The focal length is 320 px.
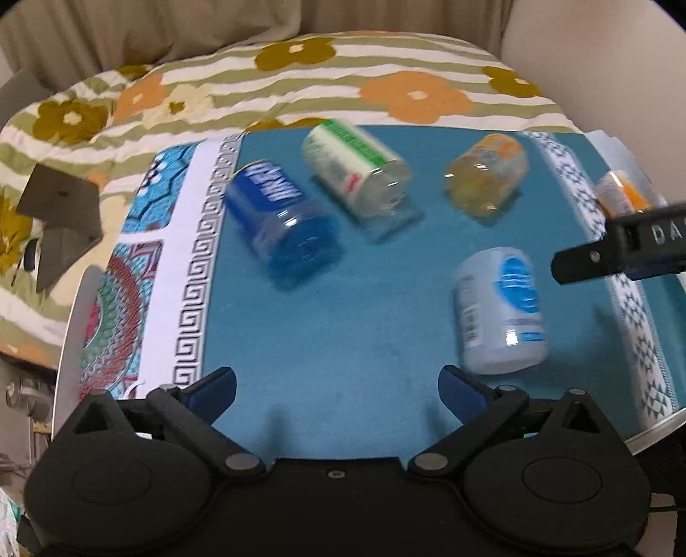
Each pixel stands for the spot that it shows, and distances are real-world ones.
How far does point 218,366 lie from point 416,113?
70.5 centimetres

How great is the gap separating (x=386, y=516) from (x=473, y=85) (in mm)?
1012

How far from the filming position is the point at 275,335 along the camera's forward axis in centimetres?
24.2

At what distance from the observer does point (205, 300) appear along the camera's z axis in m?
0.26

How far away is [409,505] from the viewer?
0.05m

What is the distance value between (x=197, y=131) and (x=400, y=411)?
0.79 m

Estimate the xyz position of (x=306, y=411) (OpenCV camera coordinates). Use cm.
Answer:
(-2.2, 8.1, 21.6)

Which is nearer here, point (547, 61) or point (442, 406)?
point (442, 406)

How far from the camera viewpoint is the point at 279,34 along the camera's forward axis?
0.88 metres

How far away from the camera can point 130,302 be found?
0.26 meters

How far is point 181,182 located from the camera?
12.71 inches

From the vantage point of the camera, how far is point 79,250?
0.51m

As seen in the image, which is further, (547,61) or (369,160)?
(547,61)

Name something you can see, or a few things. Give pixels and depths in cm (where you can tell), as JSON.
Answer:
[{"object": "green-and-white cup", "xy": [356, 176], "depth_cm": 23.8}, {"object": "yellow-orange cup", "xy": [489, 176], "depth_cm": 23.5}, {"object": "blue logo", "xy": [516, 282], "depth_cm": 18.2}, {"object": "floral striped quilt", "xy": [300, 82], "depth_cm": 72.9}, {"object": "orange cup", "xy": [622, 193]}, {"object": "teal cloth", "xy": [343, 343], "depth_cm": 23.7}]

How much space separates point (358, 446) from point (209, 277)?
18.6 centimetres

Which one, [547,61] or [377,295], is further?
[547,61]

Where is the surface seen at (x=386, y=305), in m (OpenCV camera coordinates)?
(0.038, 0.006, 0.249)

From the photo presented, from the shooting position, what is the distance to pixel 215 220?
11.54 inches
